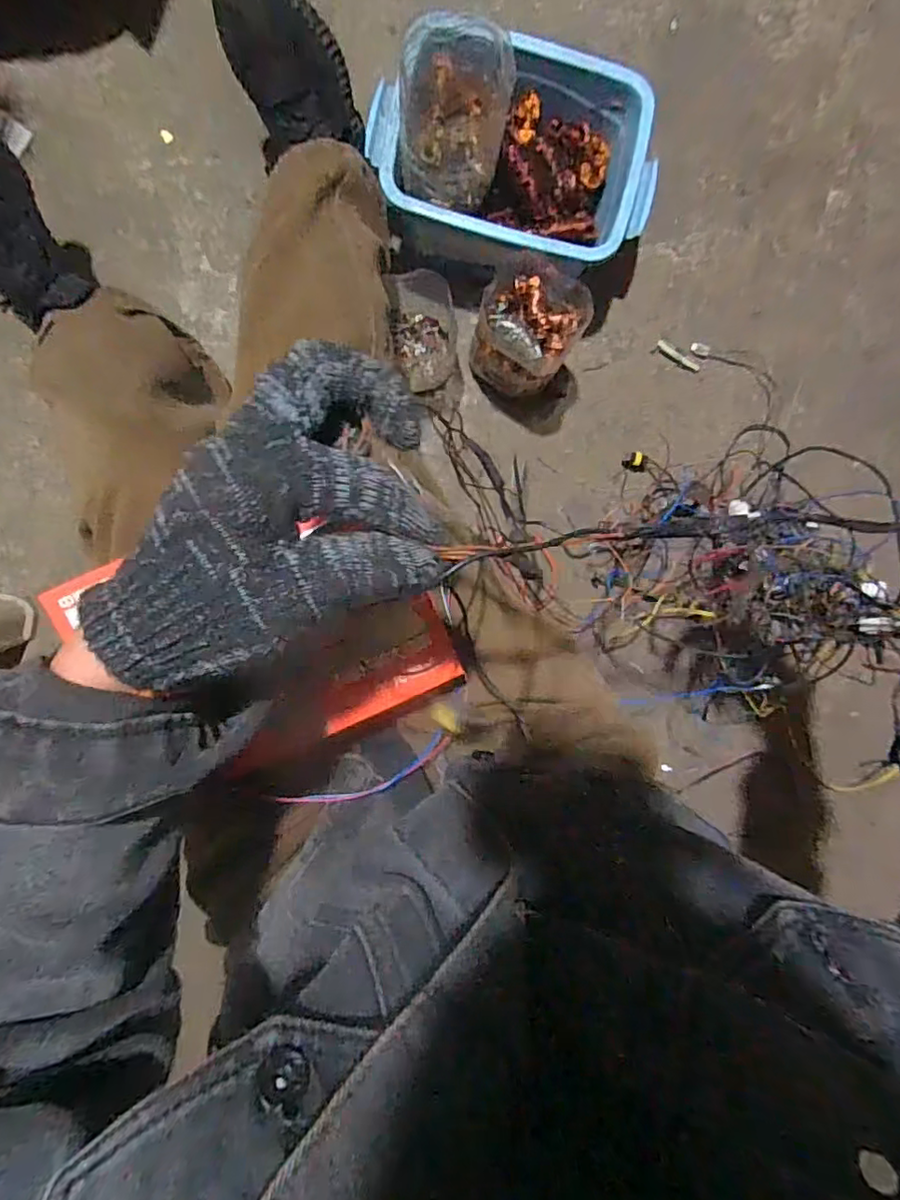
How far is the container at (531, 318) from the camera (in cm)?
71.9
